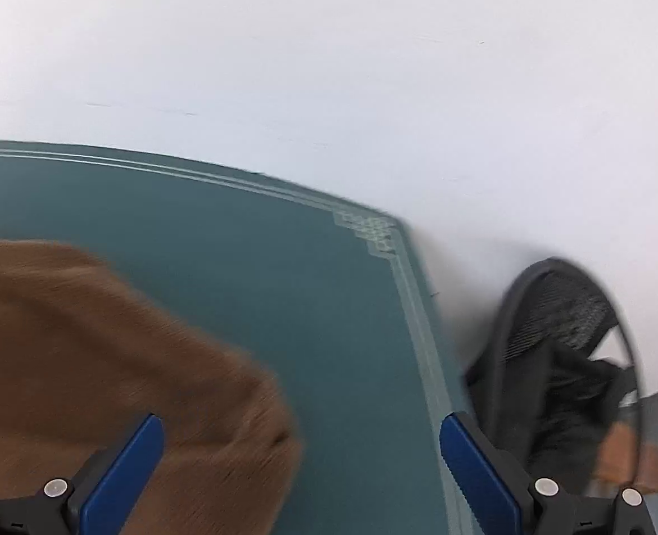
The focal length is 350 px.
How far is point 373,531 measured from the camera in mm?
159

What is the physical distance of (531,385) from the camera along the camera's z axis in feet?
1.506

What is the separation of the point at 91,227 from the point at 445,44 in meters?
0.441

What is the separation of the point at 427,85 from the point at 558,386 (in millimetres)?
511

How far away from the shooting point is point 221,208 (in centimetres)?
32.5

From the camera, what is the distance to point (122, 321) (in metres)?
0.166

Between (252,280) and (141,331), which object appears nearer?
(141,331)

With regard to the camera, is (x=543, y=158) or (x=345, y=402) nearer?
(x=345, y=402)

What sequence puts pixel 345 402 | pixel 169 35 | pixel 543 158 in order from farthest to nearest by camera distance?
pixel 543 158, pixel 169 35, pixel 345 402

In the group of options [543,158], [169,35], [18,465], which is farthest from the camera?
[543,158]

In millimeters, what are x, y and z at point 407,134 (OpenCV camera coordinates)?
(102, -173, 421)

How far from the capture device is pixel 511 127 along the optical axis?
0.419 metres

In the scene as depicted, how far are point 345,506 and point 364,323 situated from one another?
0.147 meters

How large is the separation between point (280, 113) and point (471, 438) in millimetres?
401

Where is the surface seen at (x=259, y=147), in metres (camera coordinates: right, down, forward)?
(-0.082, -0.150, 0.410)

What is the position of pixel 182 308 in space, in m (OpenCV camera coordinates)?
(-0.102, 0.027, 0.229)

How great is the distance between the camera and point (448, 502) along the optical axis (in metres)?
0.186

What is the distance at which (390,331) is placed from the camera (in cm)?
28.6

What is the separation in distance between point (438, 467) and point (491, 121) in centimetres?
42.4

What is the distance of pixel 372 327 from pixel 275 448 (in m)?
0.149

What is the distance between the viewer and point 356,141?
1.381ft

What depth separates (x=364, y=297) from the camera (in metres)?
0.305

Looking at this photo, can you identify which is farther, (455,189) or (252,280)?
(455,189)
